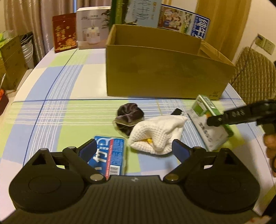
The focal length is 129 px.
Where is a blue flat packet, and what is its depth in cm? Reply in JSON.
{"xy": [108, 155], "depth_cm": 17.5}
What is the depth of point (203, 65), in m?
0.250
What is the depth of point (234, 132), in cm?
26.8
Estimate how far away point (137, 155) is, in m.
0.214
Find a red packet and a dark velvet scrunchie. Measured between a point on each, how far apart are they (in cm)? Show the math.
Red packet: at (64, 37), depth ≈ 42.3 cm
Dark velvet scrunchie: at (129, 115), depth ≈ 22.6 cm
Gap across the image ≈ 42.6 cm
Depth gap = 42.3 - 22.6 = 19.7 cm
Distance = √(gap across the image² + depth gap²) = √(42.6² + 19.7²) = 46.9 cm
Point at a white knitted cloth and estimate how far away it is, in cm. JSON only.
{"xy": [158, 132], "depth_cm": 18.4}
